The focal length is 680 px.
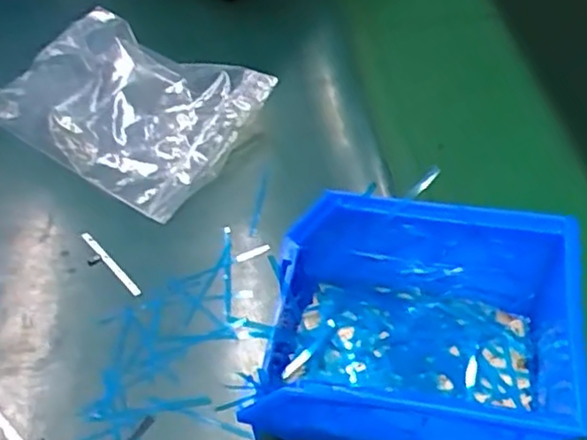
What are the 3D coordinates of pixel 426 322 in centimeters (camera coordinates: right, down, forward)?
(6.7, 5.1, 34.0)

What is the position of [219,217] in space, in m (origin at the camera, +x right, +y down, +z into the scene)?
(-0.046, -0.001, 0.423)

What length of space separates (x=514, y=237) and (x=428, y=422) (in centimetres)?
10.1

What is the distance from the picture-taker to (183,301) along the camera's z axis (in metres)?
0.379

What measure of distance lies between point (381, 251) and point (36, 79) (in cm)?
31.3

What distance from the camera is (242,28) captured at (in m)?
0.652

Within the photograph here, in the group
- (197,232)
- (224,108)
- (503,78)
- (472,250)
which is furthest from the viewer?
(503,78)

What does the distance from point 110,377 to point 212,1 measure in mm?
391

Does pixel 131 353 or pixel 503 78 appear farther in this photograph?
pixel 503 78

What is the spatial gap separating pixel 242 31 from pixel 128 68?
0.680 ft

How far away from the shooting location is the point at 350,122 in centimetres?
48.5

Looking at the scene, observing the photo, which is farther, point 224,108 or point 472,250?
point 224,108

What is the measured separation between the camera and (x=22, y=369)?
1.177 ft

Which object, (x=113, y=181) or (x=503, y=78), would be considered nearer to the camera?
(x=113, y=181)

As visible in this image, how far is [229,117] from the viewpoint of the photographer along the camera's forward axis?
17.47 inches

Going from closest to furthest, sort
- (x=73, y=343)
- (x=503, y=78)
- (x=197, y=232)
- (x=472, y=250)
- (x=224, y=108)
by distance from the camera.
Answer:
(x=472, y=250), (x=73, y=343), (x=197, y=232), (x=224, y=108), (x=503, y=78)

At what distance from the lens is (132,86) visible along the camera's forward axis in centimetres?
47.1

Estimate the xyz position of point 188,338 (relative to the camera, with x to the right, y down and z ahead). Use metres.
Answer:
(-0.056, 0.064, 0.364)

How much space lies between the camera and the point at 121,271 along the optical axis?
0.398 meters

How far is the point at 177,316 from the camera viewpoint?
373 millimetres

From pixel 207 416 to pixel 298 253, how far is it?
9.3 cm

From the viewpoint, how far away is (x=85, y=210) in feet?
1.410

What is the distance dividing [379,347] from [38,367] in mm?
179
